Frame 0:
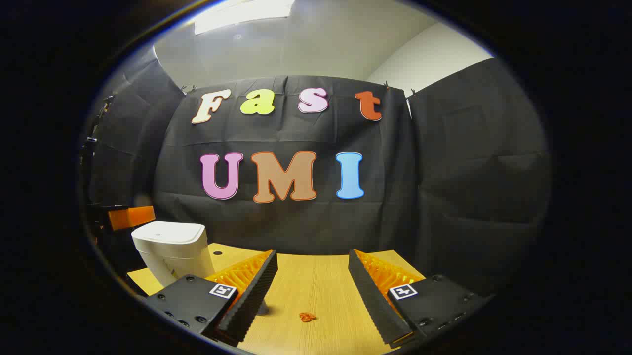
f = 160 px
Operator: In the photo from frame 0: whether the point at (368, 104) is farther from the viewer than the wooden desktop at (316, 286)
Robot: Yes
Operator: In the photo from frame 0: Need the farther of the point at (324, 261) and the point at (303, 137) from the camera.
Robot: The point at (303, 137)
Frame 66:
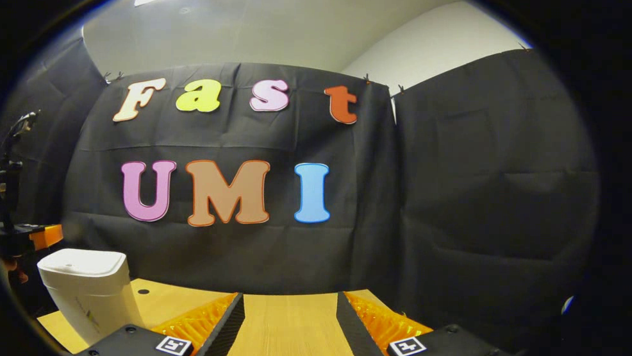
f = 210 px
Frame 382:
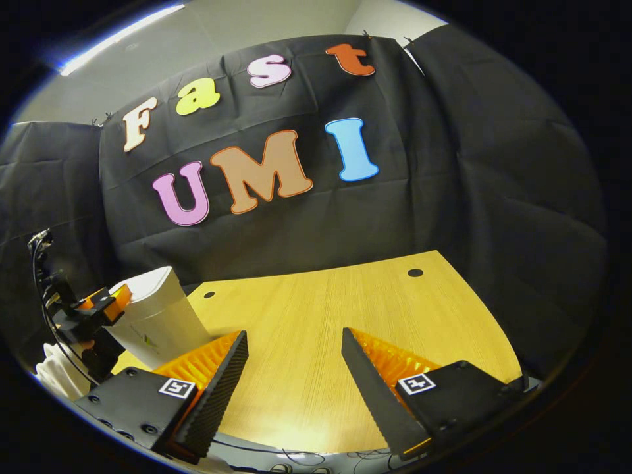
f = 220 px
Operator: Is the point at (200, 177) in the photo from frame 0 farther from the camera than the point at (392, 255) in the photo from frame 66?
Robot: No
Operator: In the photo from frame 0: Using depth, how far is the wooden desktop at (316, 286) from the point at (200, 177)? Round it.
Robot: Approx. 90cm
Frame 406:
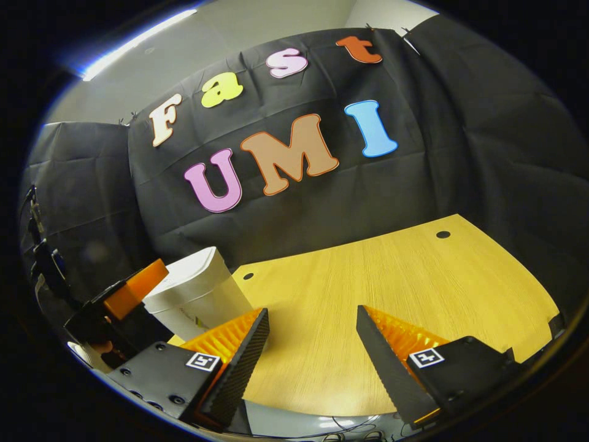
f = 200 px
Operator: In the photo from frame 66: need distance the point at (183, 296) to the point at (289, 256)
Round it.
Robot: Approx. 48cm
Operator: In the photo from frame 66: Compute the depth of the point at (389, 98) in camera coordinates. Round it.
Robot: Approx. 116cm
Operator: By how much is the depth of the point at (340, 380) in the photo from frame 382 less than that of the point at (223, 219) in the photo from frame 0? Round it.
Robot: 50cm
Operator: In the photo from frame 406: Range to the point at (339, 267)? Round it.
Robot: Approx. 69cm
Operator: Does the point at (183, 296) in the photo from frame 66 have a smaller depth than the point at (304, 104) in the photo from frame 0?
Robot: Yes
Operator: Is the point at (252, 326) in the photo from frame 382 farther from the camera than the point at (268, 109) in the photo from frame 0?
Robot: No
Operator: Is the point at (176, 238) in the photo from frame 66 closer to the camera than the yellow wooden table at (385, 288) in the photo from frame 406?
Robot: No
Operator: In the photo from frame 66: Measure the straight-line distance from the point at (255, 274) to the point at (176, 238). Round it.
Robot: Approx. 38cm
